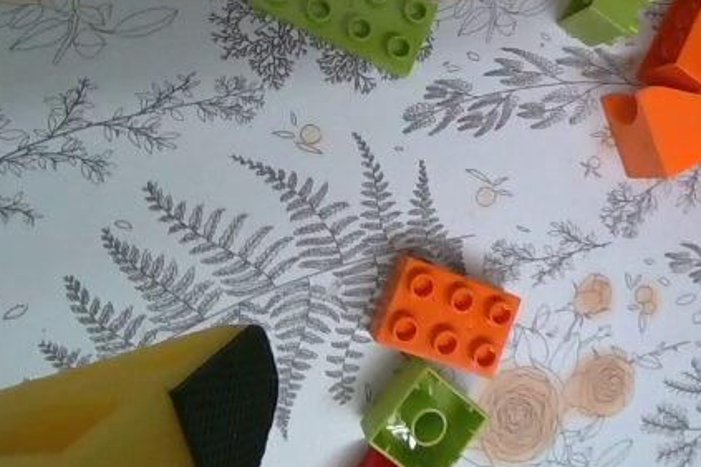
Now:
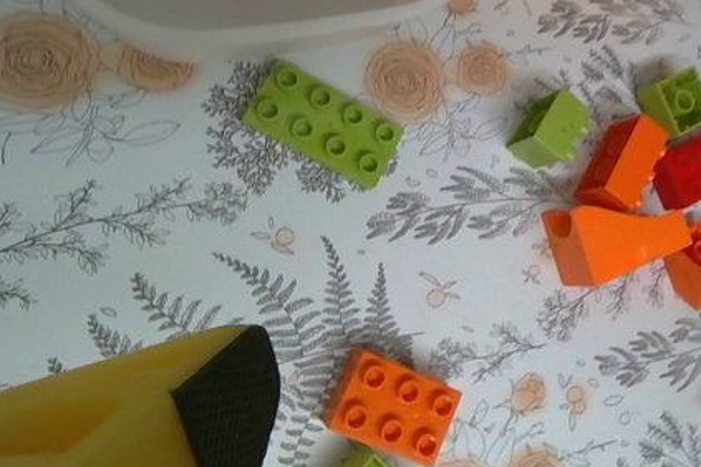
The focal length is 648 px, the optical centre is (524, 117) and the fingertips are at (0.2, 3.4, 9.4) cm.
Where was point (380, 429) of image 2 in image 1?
[432, 341]
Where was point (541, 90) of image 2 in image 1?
out of view
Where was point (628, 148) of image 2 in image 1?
out of view
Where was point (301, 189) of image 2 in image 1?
[325, 80]
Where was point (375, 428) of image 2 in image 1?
[427, 339]
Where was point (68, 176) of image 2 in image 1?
[57, 75]
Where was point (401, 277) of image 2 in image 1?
[446, 175]
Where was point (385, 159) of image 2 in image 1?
[418, 42]
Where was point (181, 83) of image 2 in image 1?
out of view
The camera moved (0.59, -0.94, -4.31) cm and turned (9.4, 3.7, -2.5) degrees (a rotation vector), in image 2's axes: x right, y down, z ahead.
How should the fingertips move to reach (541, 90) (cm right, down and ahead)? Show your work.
In image 1: out of view, so can't triangulate
Estimated depth ≈ 34.8 cm
Right of the camera = (x - centre x) · depth / focal length = (541 - 524) · 34.8 / 648 = 0.9 cm
Down from the camera = (y - centre y) · depth / focal length = (90 - 117) · 34.8 / 648 = -1.4 cm
Offset = (right, down, depth) - fingertips = (0.9, -1.4, 34.8) - (0.2, 3.4, 9.4) = (0.7, -4.8, 25.4) cm
Would the fingertips close on that exact spot? no
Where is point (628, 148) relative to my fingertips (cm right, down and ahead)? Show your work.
In image 1: out of view, so can't triangulate
Estimated depth ≈ 32.7 cm
Right of the camera = (x - centre x) · depth / focal length = (628 - 524) · 32.7 / 648 = 5.2 cm
Down from the camera = (y - centre y) · depth / focal length = (148 - 117) · 32.7 / 648 = 1.6 cm
Offset = (right, down, depth) - fingertips = (5.2, 1.6, 32.7) - (0.2, 3.4, 9.4) = (5.0, -1.8, 23.3) cm
Would the fingertips close on that exact spot? no
